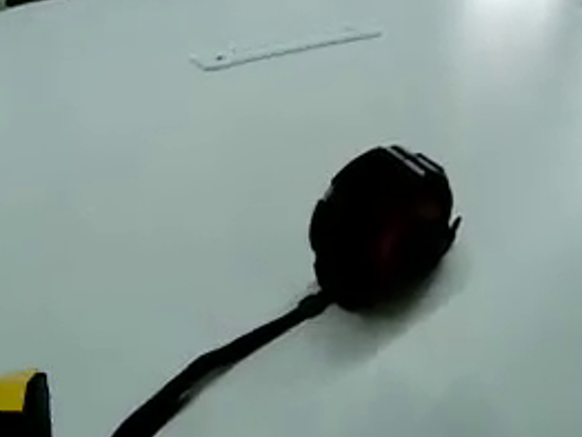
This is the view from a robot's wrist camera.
Along the camera's viewing axis, pixel (576, 7) is 102.7 cm out.
Looking through the camera, the case at (383, 225) is about 24.2 cm away.
Pixel (558, 407) lies at roughly 21.9 cm from the camera.
Along the camera's viewing axis, pixel (118, 169) is 38.7 cm out.
From the viewpoint of this photo, pixel (418, 287) is 29.3 cm away.
The camera's distance to pixel (285, 120) is greater than its distance to pixel (267, 391) by 22.1 cm.
The Euclidean distance from the case at (383, 225) to pixel (576, 7) measures 121.6 cm.
